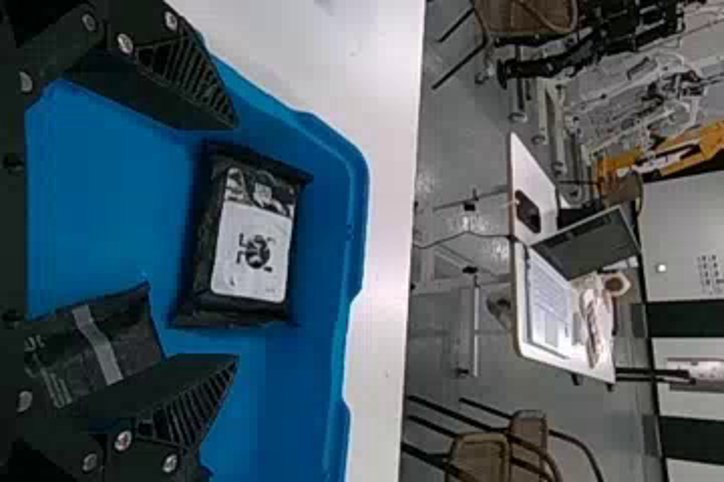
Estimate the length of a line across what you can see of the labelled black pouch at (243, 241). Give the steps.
True size ≈ 13.0 cm
Edge pixels: (231, 326), (256, 153)
Apparent size = √((256 - 231)² + (326 - 153)²) = 175 px
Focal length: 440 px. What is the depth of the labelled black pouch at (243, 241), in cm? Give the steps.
Distance from the camera = focal length × true size / apparent size = 440 × 13.0 / 175 = 32.7 cm
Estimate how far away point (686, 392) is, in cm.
642.2
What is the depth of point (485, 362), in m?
2.49
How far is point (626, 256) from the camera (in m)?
1.23
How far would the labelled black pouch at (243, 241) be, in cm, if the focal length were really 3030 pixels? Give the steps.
Distance from the camera = focal length × true size / apparent size = 3030 × 13.0 / 175 = 225.1 cm
